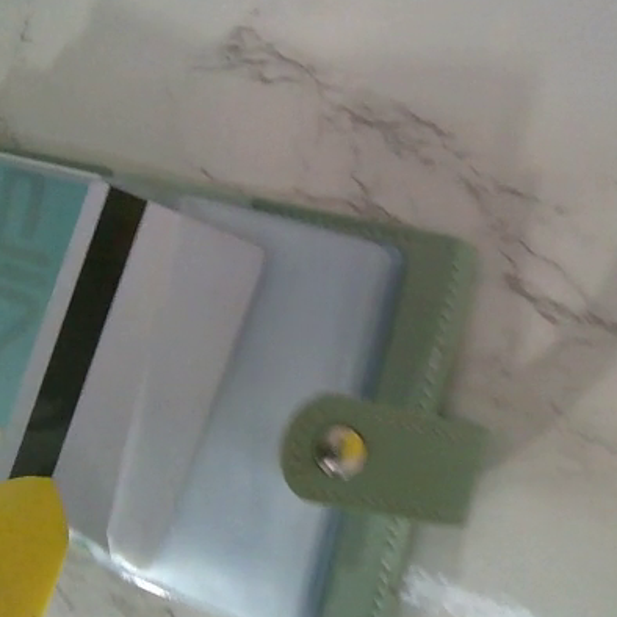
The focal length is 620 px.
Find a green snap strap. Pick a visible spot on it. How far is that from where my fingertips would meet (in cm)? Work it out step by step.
Where the fingertips would meet: at (367, 513), depth: about 9.3 cm
Green snap strap: at (357, 454), depth: about 12.1 cm
Forward = object depth - fingertip depth = 12.1 - 9.3 = 2.8 cm
Right of the fingertips: about -0.2 cm
Down from the fingertips: about -0.1 cm
Straight-line distance = sqrt(forward^2 + right^2 + down^2) = sqrt(2.8^2 + (-0.2)^2 + (-0.1)^2) = 2.8 cm
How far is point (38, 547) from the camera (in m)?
0.088
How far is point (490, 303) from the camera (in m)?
0.143
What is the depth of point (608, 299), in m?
0.136
